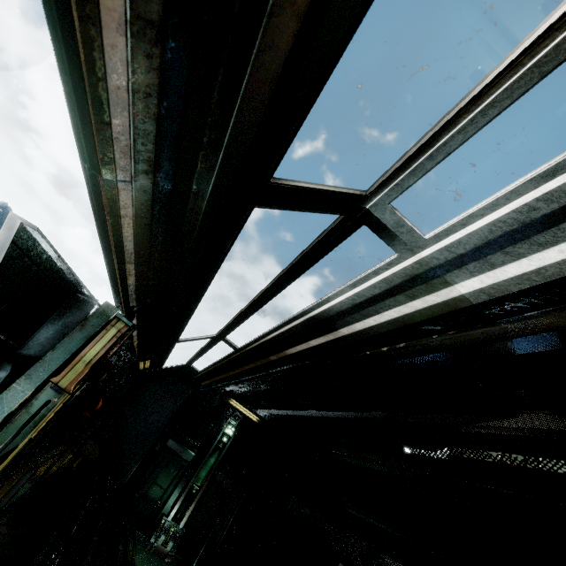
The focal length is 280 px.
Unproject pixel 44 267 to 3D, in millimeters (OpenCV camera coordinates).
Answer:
(-1911, -124, 2270)

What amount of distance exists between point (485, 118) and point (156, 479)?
11.8 metres

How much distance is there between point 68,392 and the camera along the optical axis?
6.72 feet

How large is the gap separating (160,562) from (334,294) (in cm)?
997

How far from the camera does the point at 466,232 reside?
144 centimetres

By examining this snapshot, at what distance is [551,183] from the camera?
1.13 meters

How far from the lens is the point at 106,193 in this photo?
110 centimetres

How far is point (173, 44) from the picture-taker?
0.68 meters

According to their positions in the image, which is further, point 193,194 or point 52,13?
point 193,194

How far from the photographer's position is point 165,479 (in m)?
9.31

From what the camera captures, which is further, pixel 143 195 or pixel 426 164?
pixel 426 164

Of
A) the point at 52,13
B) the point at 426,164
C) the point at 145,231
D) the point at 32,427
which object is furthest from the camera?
the point at 32,427

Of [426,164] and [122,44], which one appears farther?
[426,164]

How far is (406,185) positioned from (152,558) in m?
10.8

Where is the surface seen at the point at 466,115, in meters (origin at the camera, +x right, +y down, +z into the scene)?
(0.72, -0.66, 1.11)

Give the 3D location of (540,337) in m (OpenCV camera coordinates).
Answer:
(2.48, 0.52, 2.72)

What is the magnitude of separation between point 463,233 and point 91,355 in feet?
8.54

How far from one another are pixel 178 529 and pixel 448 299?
10.7 m

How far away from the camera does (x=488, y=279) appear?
61.6 inches

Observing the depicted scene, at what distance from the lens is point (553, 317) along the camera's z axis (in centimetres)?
224

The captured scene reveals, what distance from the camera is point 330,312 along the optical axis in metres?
2.55

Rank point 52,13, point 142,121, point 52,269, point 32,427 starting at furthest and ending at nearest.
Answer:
1. point 52,269
2. point 32,427
3. point 142,121
4. point 52,13

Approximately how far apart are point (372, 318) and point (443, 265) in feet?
2.63
